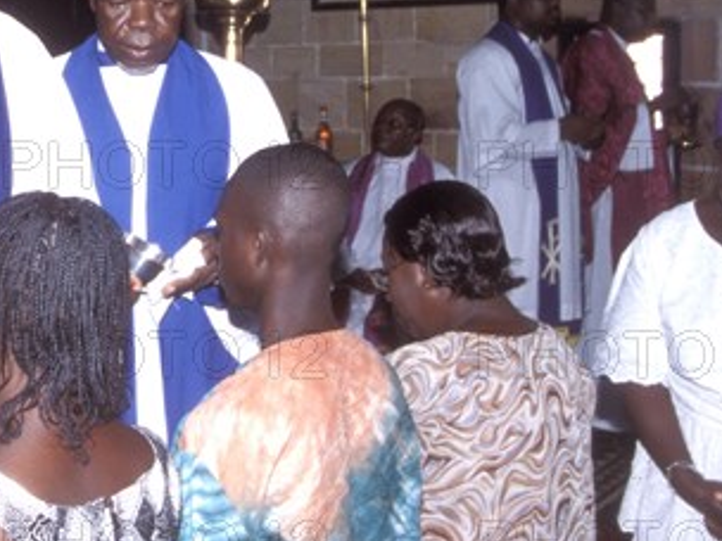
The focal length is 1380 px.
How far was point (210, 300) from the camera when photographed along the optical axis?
10.4ft

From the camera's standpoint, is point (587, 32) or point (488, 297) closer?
point (488, 297)

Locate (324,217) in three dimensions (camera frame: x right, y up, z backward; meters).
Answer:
(-0.06, 0.09, -2.21)

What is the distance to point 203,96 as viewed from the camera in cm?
331

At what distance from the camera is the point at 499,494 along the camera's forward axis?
2418 mm

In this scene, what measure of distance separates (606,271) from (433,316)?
16.3ft

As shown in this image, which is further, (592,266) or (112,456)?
(592,266)

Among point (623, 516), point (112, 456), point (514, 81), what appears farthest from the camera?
point (514, 81)

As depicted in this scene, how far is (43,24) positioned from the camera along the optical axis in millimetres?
8828

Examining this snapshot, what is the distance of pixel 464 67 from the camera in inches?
272

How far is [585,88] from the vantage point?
7240 millimetres

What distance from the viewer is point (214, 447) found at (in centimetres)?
200

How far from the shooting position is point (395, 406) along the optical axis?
2.21m

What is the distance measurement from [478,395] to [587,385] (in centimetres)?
27

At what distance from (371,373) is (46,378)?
0.58 metres

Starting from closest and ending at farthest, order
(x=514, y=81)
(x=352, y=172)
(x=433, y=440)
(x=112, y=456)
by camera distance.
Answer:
1. (x=112, y=456)
2. (x=433, y=440)
3. (x=514, y=81)
4. (x=352, y=172)

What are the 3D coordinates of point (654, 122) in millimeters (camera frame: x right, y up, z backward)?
(1558, 794, -7519)

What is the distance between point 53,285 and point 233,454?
387 mm

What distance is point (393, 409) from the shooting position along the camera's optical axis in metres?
2.20

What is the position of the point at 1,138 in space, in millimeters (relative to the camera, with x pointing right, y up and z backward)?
(-733, 269, -2758)

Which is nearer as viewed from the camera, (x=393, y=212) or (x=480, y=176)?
(x=393, y=212)

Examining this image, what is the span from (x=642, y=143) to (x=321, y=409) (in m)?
5.42

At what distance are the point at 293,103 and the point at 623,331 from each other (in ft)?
22.6
